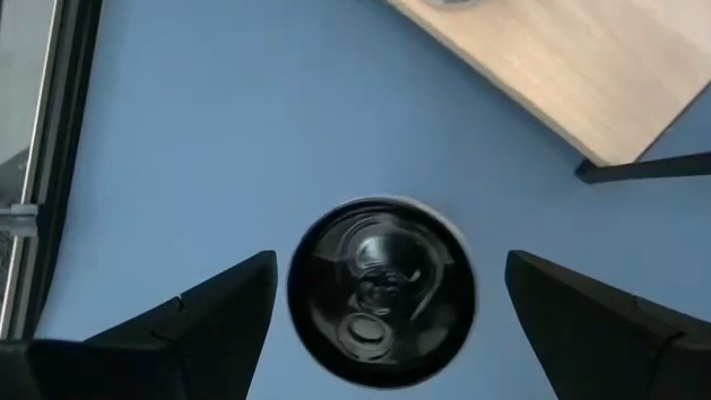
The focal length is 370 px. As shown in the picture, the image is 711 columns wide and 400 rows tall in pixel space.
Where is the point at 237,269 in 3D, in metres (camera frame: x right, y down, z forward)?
(-0.029, 0.017, 0.091)

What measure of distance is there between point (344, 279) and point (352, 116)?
17.4cm

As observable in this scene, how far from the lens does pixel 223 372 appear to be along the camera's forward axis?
2.90 inches

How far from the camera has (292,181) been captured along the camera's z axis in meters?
0.265

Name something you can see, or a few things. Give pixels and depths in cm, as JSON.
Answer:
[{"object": "black lid", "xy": [382, 293], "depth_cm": 10.3}]

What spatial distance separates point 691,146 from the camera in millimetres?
222

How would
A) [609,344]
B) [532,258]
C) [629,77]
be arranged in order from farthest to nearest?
[629,77] > [532,258] > [609,344]

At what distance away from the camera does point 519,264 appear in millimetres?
98

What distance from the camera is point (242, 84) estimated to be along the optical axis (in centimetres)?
27.4

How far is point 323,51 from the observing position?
0.865ft

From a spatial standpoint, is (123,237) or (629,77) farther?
(123,237)

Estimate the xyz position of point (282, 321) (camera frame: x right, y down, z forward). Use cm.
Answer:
(-5.3, 8.8, 26.3)

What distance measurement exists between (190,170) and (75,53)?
13.5cm

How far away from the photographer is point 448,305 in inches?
3.94

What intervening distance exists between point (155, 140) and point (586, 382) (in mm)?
305

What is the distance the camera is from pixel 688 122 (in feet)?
0.730

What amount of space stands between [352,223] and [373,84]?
0.174 meters

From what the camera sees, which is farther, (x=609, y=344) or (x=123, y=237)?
(x=123, y=237)
